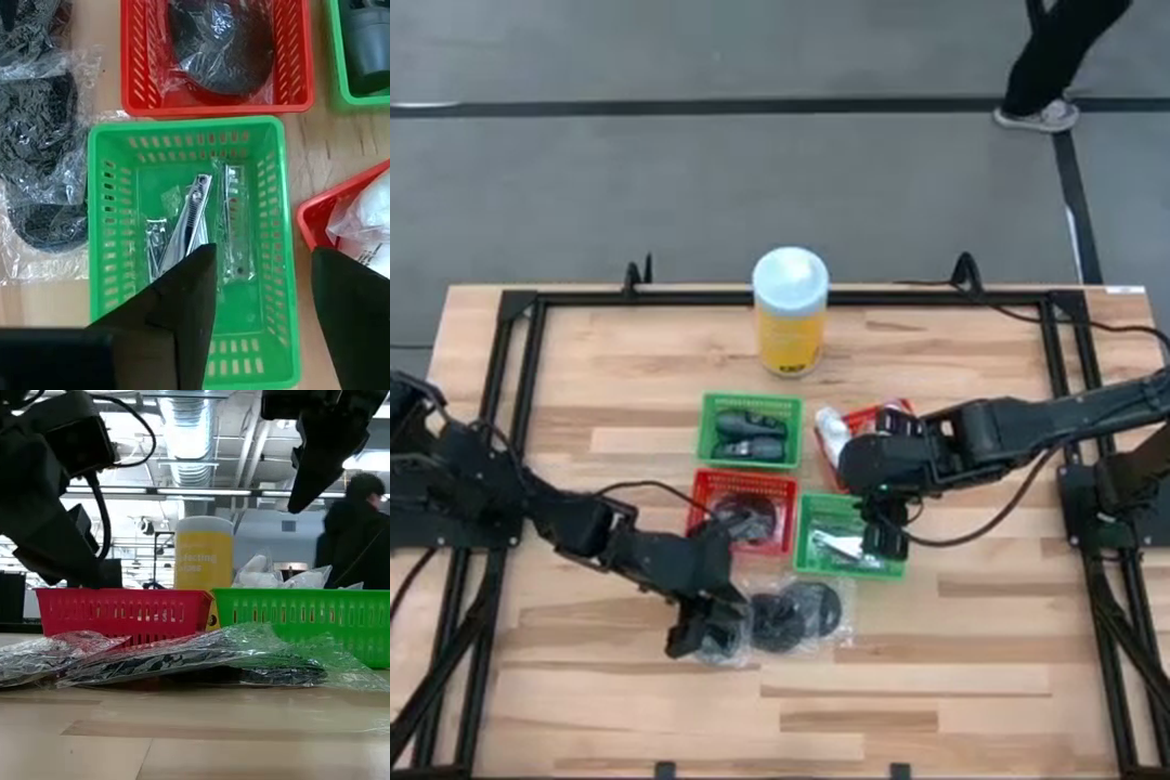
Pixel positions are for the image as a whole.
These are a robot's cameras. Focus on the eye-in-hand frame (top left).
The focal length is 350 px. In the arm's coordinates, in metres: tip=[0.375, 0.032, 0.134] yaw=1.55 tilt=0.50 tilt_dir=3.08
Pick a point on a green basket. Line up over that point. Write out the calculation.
Green basket: pixel (117, 146)
Spot straight below the gripper: (241, 252)
Gap right in the picture ≈ -0.079 m
Gap up in the picture ≈ 0.065 m
Picture right, in the arm's axes = (cos(yaw), sin(yaw)) = (cos(1.55), sin(1.55)) = (0.021, 1.000)
Picture up, in the arm's axes = (-sin(yaw), cos(yaw)) = (-1.000, 0.021)
Move = gap right · picture right + gap up · picture up = -0.079 · (0.021, 1.000) + 0.065 · (-1.000, 0.021) = (-0.067, -0.078) m
New position = tip + move = (0.375, 0.032) + (-0.067, -0.078) = (0.308, -0.046) m
Distance to move = √((-0.067)² + (-0.078)²) = 0.103 m
Already lined up (within 0.02 m)? 0.103 ≥ 0.02, so no
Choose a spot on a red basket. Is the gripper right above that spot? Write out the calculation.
Red basket: pixel (301, 65)
Spot straight below the gripper: (241, 252)
Gap right in the picture ≈ 0.035 m
Gap up in the picture ≈ 0.114 m
Picture right, in the arm's axes = (cos(yaw), sin(yaw)) = (cos(1.55), sin(1.55)) = (0.021, 1.000)
Picture up, in the arm's axes = (-sin(yaw), cos(yaw)) = (-1.000, 0.021)
Move = gap right · picture right + gap up · picture up = 0.035 · (0.021, 1.000) + 0.114 · (-1.000, 0.021) = (-0.113, 0.037) m
New position = tip + move = (0.375, 0.032) + (-0.113, 0.037) = (0.262, 0.069) m
Distance to move = √((-0.113)² + 0.037²) = 0.119 m
Lined up (within 0.02 m)? 0.119 ≥ 0.02, so no
